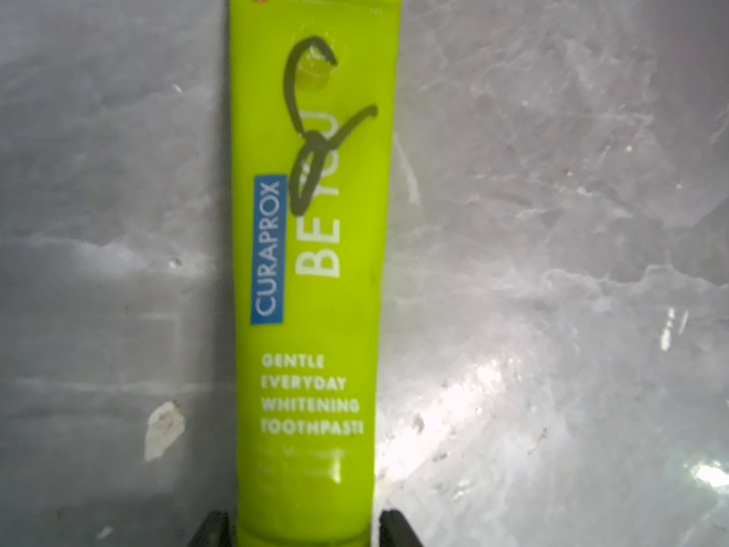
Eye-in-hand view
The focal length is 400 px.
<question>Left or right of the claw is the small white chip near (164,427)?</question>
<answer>left</answer>
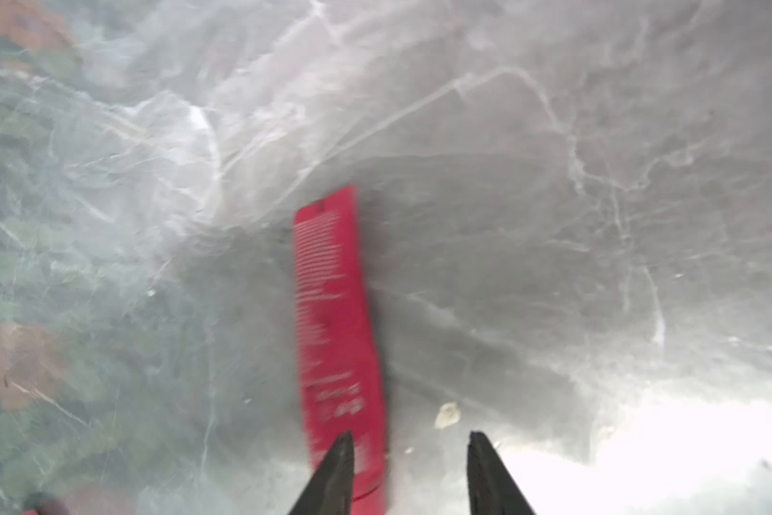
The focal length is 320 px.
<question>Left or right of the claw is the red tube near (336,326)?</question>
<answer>left</answer>
